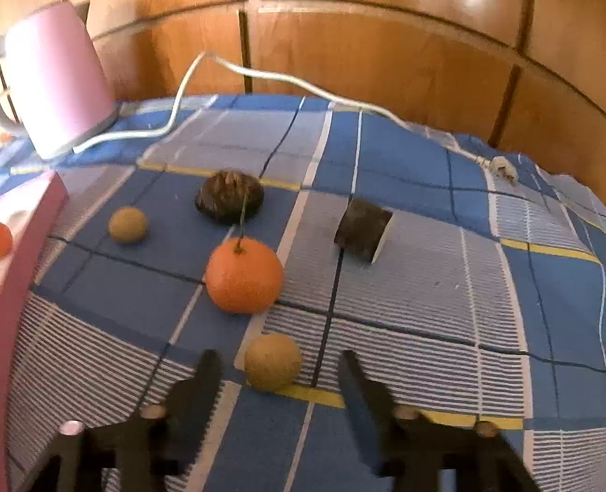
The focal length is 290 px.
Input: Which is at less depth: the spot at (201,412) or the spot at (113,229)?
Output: The spot at (201,412)
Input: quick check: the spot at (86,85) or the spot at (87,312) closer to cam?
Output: The spot at (87,312)
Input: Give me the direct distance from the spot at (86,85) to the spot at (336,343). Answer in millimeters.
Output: 434 millimetres
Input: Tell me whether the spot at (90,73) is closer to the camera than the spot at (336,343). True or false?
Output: False
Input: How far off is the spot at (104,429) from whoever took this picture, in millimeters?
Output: 55 millimetres
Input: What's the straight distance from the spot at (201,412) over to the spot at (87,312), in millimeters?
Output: 121 millimetres
